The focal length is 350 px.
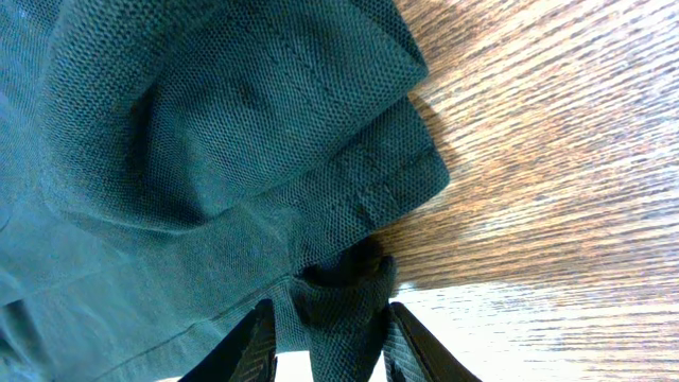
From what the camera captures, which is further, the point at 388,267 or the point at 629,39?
the point at 388,267

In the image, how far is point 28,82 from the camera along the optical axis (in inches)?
5.05

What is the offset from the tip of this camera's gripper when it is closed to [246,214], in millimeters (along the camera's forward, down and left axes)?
(13, -27, 28)

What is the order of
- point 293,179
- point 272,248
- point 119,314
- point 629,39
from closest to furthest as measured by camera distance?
point 629,39 < point 293,179 < point 272,248 < point 119,314

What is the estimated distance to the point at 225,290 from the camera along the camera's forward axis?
128mm

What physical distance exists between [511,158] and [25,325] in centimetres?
37.3

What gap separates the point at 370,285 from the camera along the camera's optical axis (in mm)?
89

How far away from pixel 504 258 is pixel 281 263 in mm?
64

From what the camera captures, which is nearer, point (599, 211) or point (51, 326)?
point (599, 211)

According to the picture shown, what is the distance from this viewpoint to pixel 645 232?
0.231 feet

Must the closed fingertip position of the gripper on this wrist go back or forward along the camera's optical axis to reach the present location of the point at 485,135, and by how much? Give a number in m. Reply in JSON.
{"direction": "back", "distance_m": 0.018}

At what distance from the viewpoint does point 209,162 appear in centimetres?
9.3

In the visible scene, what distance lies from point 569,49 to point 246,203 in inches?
3.39

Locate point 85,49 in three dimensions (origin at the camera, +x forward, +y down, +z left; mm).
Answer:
(72, -30, 53)

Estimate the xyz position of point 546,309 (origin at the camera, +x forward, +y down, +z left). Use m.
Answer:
(0.086, 0.030, -0.053)

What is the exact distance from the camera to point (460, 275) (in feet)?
0.30

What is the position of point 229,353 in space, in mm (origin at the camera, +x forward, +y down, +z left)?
(63, 30, 20)

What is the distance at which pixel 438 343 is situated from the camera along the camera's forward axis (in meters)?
0.07

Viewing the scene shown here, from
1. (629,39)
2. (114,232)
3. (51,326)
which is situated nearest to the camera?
(629,39)

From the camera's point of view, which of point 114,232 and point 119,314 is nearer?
point 114,232

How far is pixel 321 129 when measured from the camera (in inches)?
3.03

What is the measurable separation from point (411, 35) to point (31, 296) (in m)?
0.31

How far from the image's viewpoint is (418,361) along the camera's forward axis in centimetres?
6.2

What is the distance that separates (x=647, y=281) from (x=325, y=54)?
85mm

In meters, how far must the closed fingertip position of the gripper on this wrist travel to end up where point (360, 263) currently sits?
0.02

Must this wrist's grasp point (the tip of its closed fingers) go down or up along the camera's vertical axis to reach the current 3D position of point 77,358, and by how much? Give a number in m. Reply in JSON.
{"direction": "down", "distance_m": 0.090}

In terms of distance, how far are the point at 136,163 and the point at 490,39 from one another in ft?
0.31
